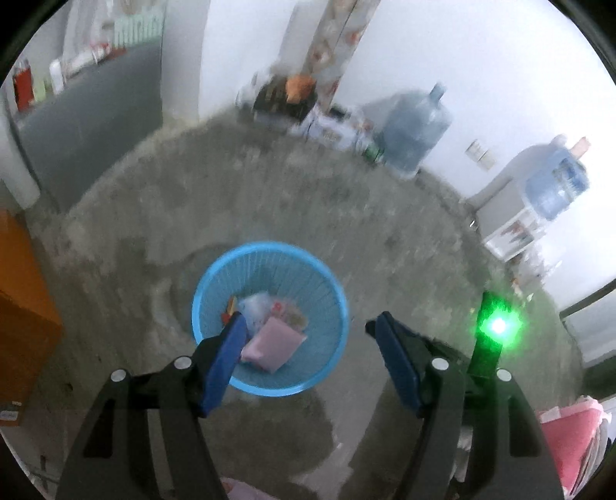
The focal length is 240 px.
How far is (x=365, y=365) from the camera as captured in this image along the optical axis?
1.818ft

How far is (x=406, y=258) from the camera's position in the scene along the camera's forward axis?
0.771 meters

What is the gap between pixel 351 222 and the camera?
0.762 metres

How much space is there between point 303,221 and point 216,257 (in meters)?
0.279

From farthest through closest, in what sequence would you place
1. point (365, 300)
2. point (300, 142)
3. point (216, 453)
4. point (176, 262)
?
point (300, 142)
point (365, 300)
point (176, 262)
point (216, 453)

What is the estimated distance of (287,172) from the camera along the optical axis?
790 mm

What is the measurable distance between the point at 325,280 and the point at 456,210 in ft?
3.417

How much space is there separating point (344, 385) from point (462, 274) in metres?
0.697

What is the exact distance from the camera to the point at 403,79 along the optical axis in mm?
809

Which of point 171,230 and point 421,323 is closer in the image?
point 171,230

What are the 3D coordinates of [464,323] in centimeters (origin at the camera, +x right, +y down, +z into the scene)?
(59.0, 24.2, 72.9)

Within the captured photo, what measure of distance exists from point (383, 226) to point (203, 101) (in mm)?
884

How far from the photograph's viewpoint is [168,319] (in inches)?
18.68

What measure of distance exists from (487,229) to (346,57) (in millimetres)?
1157

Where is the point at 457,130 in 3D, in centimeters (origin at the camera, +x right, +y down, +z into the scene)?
(77.8, -67.2, 92.0)

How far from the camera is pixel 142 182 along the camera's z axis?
607 millimetres

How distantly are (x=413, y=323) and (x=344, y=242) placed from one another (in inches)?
13.03

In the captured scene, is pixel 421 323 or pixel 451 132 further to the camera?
pixel 451 132

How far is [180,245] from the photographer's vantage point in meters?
0.561

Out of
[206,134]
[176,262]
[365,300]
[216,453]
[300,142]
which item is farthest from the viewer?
[300,142]

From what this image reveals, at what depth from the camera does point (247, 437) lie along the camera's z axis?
1.312 ft

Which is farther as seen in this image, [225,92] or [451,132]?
[451,132]

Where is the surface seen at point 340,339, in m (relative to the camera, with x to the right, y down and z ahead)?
(0.053, 0.131, 0.369)
